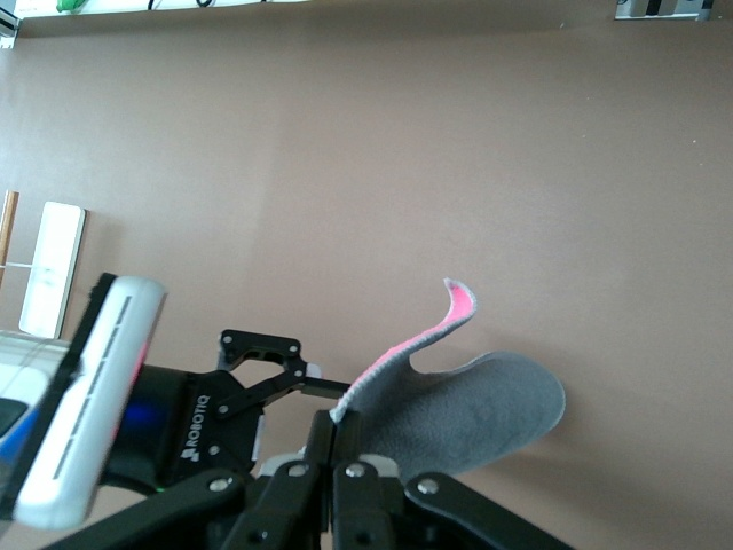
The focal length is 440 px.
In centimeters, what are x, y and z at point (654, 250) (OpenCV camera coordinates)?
(27.2, -2.5, 42.0)

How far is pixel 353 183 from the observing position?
562 millimetres

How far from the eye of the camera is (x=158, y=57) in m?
0.74

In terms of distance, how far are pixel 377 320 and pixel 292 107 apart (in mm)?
320

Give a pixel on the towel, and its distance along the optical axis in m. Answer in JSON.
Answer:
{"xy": [482, 407], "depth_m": 0.229}

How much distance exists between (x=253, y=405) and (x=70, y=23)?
94.2 centimetres

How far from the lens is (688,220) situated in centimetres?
41.1

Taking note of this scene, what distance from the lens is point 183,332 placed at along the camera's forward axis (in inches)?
25.82

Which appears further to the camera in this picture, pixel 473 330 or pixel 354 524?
pixel 473 330

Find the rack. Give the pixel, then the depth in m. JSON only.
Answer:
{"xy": [52, 269], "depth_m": 0.781}

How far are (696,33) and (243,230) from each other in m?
0.56

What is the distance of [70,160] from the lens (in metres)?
0.81

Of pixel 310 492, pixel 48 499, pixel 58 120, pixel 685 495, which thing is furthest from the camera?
pixel 58 120

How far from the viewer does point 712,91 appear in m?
0.41

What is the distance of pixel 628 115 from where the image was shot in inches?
17.32

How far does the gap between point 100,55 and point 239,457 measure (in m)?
0.84

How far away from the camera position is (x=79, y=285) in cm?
76.7

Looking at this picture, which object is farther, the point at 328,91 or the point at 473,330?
the point at 328,91

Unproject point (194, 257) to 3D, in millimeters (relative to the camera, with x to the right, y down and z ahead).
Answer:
(-263, -29, 662)
